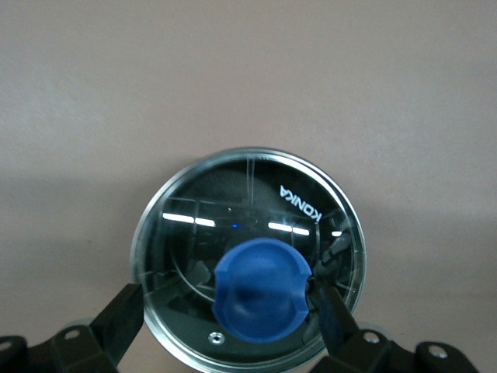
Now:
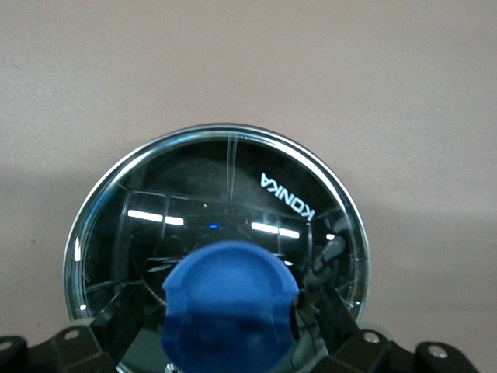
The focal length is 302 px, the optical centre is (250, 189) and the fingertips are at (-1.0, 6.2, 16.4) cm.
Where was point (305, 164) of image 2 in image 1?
[314, 178]
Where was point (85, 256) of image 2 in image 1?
[146, 251]
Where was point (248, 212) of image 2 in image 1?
[266, 214]
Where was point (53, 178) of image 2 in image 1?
[105, 189]
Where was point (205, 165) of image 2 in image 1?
[229, 176]
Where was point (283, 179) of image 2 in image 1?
[297, 189]
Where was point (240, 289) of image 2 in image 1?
[269, 272]
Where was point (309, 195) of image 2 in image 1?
[317, 201]
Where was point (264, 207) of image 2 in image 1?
[279, 210]
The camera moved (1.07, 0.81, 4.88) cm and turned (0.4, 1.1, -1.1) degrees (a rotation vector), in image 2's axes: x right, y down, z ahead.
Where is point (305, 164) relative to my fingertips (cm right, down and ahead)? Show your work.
Match in image 1: (314, 178)
Lens distortion: small
Corrected for the turn = (314, 178) rotated by (-0.4, -1.1, 1.1) degrees = (308, 181)
Shift in y = 181 - 164 = 17 px
Pixels from centre = 181 - 189 = -8 px
Depth = (focal length · move down - pixels from centre · move ahead) / shift = (302 · 0.81 - (-8) · 4.88) / 17 = (244.62 - (-39.04)) / 17 = 283.66 / 17 = 16.7 cm
Right of the camera = (x - centre x) · depth / focal length = (305 - 250) · 16.7 / 302 = 3.0 cm
Down from the camera = (y - centre y) · depth / focal length = (164 - 189) · 16.7 / 302 = -1.4 cm
Offset = (right, down, depth) - fingertips = (3.0, -1.4, 16.7) - (-1.0, 6.2, 16.4) = (4.0, -7.6, 0.3) cm
If I closed now, would that point be between the fingertips? no
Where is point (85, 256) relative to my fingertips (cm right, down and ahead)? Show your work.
Match in image 1: (146, 251)
Lens distortion: small
Corrected for the turn = (146, 251) rotated by (-0.4, -1.1, 1.1) degrees = (138, 252)
Shift in x = 138 - 85 = 53 px
Pixels from centre = 138 - 250 = -112 px
Depth = (focal length · move right - pixels from centre · move ahead) / shift = (302 · 1.07 - (-112) · 4.88) / 53 = (323.14 - (-546.56)) / 53 = 869.7 / 53 = 16.4 cm
Right of the camera ≈ -9.1 cm
Down from the camera ≈ 3.7 cm
Offset = (right, down, depth) - fingertips = (-9.1, 3.7, 16.4) - (-1.0, 6.2, 16.4) = (-8.1, -2.5, 0.0) cm
If I closed now, would that point be between the fingertips? no
